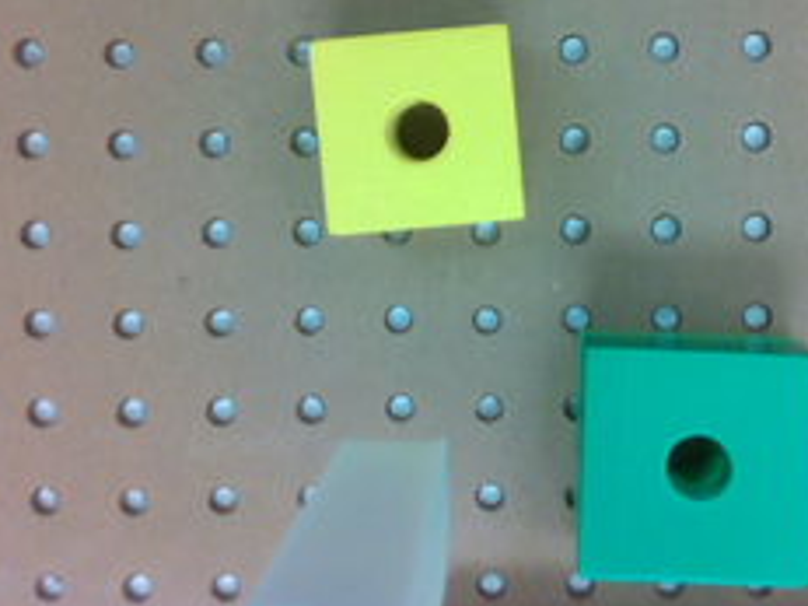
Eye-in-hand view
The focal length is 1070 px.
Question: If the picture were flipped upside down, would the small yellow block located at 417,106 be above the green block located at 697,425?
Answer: no

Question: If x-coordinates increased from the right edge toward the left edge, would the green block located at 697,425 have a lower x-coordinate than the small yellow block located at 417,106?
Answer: yes

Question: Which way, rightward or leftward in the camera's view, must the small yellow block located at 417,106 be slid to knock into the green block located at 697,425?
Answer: rightward

